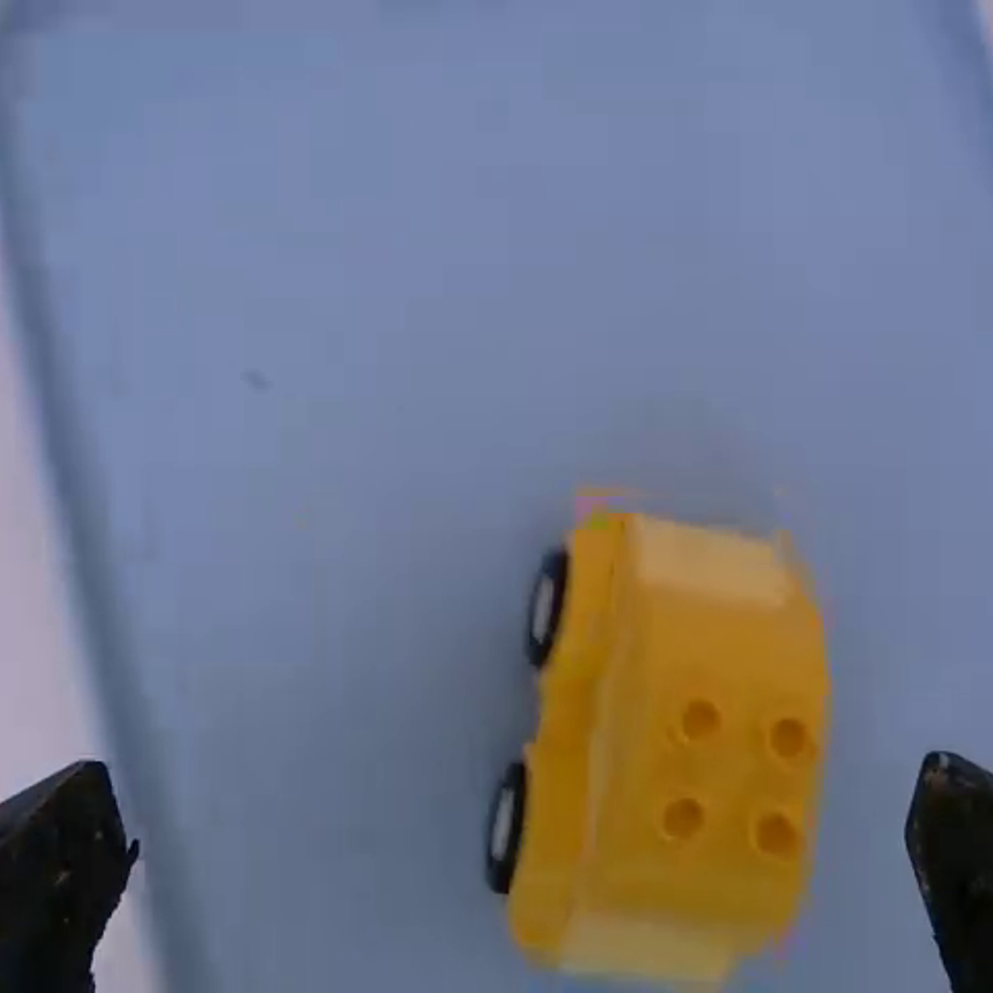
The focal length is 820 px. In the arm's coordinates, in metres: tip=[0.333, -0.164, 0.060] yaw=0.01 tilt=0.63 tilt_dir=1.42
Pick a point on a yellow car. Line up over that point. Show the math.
Yellow car: at (675, 747)
Spot straight below the gripper: (469, 726)
Gap right in the picture ≈ 0.028 m
Gap up in the picture ≈ 0.003 m
Picture right, in the arm's axes = (cos(yaw), sin(yaw)) = (cos(0.01), sin(0.01)) = (1.000, 0.010)
Picture up, in the arm's axes = (-sin(yaw), cos(yaw)) = (-0.010, 1.000)
Move = gap right * picture right + gap up * picture up = 0.028 * (1.000, 0.010) + 0.003 * (-0.010, 1.000) = (0.028, 0.003) m
Target = tip + move = (0.333, -0.164) + (0.028, 0.003) = (0.361, -0.161) m
Distance to move = sqrt(0.028^2 + 0.003^2) = 0.028 m
Lined up to begin with (within 0.02 m)? 0.028 >= 0.02, so no
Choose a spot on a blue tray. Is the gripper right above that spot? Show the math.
Blue tray: at (346, 272)
Spot straight below the gripper: (469, 726)
Gap right in the picture ≈ -0.032 m
Gap up in the picture ≈ 0.110 m
Picture right, in the arm's axes = (cos(yaw), sin(yaw)) = (cos(0.01), sin(0.01)) = (1.000, 0.010)
Picture up, in the arm's axes = (-sin(yaw), cos(yaw)) = (-0.010, 1.000)
Move = gap right * picture right + gap up * picture up = -0.032 * (1.000, 0.010) + 0.110 * (-0.010, 1.000) = (-0.033, 0.110) m
Target = tip + move = (0.333, -0.164) + (-0.033, 0.110) = (0.300, -0.054) m
Distance to move = sqrt((-0.033)^2 + 0.110^2) = 0.115 m
Lined up (within 0.02 m)? 0.115 >= 0.02, so no
